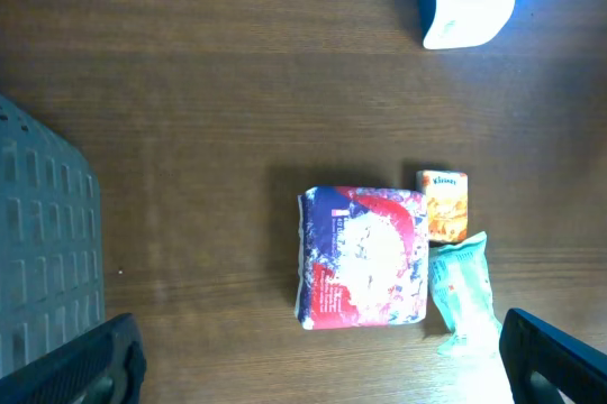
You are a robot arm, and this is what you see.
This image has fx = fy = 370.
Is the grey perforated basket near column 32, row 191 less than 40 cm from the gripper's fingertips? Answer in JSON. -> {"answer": true}
